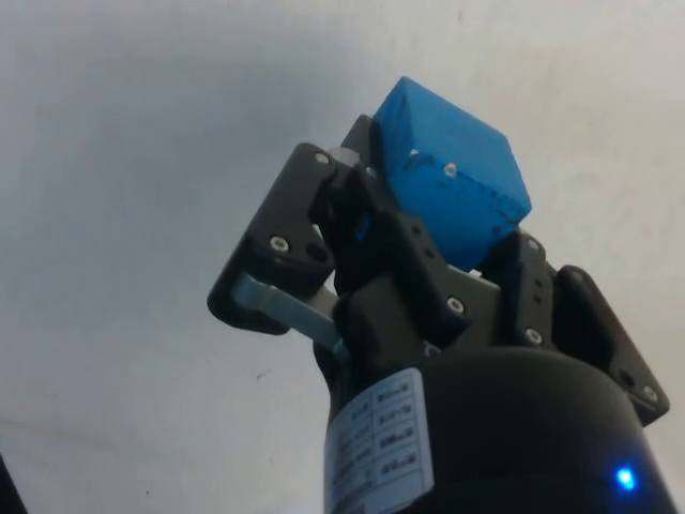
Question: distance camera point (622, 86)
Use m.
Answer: 0.371 m.

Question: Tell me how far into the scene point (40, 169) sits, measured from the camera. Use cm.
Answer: 38.7 cm.

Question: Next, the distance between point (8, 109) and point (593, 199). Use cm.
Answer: 35.4 cm.

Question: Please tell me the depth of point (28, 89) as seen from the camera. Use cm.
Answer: 35.2 cm.

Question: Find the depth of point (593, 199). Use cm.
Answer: 42.5 cm.

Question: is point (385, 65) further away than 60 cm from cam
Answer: No.

